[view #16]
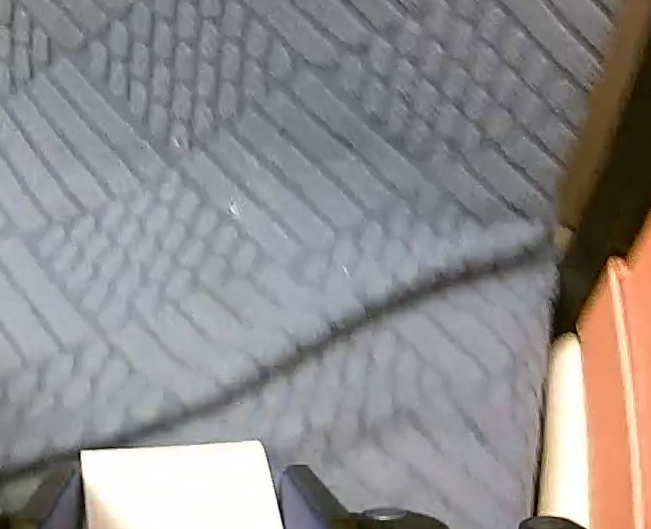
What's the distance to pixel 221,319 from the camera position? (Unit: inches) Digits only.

9.2

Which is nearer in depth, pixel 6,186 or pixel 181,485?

pixel 181,485

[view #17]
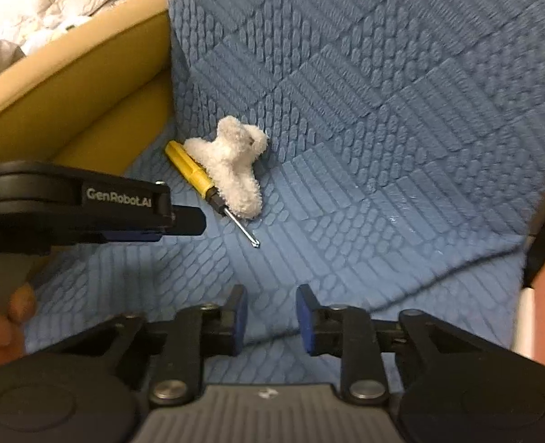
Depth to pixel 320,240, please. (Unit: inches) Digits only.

10.1

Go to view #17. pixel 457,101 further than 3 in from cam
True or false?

True.

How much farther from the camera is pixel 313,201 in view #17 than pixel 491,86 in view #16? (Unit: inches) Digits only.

1.7

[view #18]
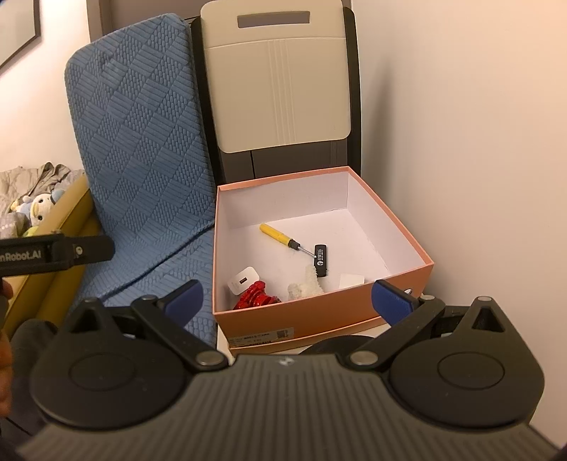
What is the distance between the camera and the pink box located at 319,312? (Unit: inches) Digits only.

11.9

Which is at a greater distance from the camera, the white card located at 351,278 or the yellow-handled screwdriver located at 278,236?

yellow-handled screwdriver

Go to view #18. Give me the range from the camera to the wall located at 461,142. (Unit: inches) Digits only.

16.2

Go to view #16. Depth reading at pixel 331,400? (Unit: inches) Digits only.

8.8

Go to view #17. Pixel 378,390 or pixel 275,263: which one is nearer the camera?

pixel 378,390

